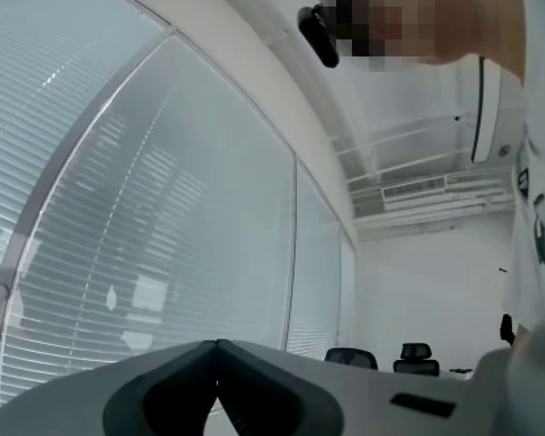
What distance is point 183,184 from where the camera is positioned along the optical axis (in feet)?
1.96

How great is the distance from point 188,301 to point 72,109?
640 millimetres

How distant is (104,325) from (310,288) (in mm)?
1188

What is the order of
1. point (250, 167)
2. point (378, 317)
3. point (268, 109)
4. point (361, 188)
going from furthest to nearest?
point (361, 188)
point (378, 317)
point (268, 109)
point (250, 167)

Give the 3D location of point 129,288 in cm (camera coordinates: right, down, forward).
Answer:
(-34.2, 16.6, 37.4)

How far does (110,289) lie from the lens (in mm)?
335

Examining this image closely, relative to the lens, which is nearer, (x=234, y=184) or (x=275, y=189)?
(x=234, y=184)

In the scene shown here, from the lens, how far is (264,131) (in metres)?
1.19

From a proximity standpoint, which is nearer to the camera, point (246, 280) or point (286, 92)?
point (246, 280)

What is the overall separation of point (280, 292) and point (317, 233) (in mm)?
721

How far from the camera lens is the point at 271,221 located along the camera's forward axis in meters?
1.01

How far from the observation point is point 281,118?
4.833 feet

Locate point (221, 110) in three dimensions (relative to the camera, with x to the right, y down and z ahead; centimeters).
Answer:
(-21.5, -50.8, 87.3)

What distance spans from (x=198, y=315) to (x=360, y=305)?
287.7 centimetres

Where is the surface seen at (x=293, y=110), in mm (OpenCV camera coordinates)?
(219, -968, 1780)

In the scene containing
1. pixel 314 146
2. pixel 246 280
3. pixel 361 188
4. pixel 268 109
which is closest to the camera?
pixel 246 280

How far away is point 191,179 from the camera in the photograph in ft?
2.06

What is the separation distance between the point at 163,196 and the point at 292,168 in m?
1.02

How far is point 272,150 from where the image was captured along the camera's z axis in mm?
1210

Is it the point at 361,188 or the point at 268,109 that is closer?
the point at 268,109

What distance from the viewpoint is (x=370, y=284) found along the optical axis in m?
2.87

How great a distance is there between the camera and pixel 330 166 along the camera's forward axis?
2.44 m

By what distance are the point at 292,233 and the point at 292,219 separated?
0.271ft
